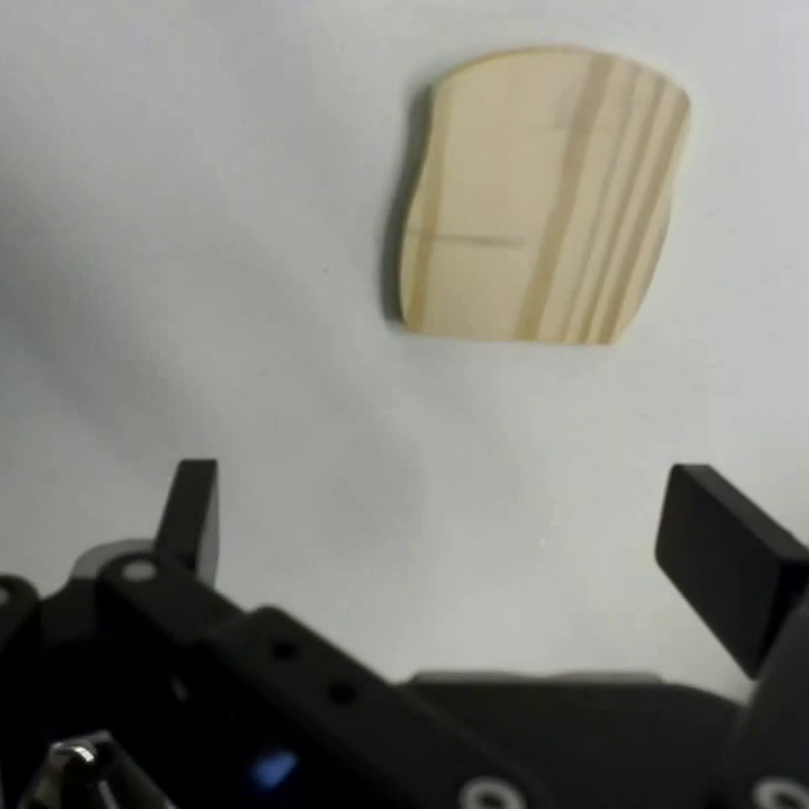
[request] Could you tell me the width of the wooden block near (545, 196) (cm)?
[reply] I'd put it at 6.8 cm.
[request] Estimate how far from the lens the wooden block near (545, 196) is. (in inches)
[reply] Roughly 8.0 in.
